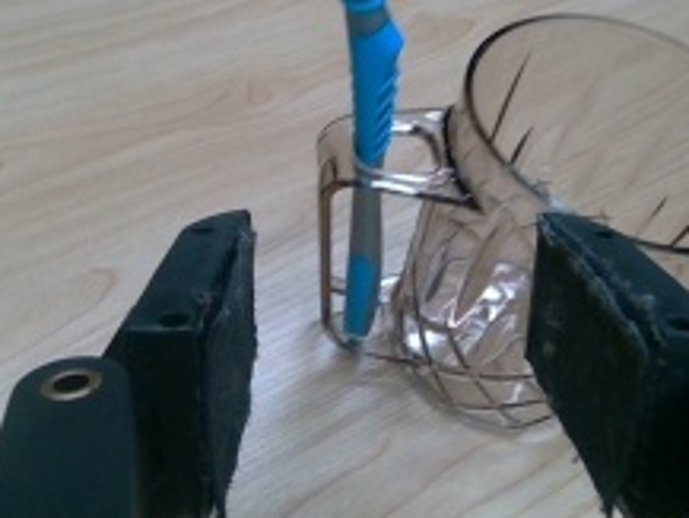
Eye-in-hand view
Q1. 7.4 cm — is pixel <525, 220> closer than that to the camera? Write 1 for yes and 0 for no.
A1. 0

Q2. Which one's further back, pixel <68, 313> or pixel <588, 433>?
A2. pixel <68, 313>

Q3. How far from the camera would you say pixel <122, 77> is? In cm, please. Just the number.
A3. 28.1

